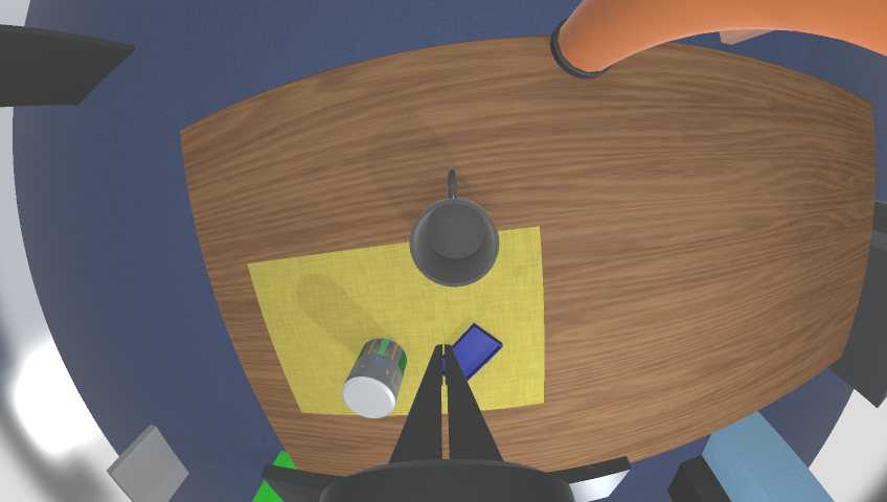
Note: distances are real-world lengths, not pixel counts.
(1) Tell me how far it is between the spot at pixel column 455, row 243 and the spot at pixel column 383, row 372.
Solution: about 0.20 m
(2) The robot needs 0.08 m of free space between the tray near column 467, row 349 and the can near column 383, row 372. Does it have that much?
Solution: no
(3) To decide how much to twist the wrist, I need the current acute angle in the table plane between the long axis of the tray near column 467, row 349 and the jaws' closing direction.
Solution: about 51°
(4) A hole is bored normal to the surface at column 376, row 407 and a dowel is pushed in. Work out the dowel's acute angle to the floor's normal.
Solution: about 0°
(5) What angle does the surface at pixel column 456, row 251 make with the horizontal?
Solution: about 0°
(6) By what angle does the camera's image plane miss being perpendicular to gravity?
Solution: about 16°
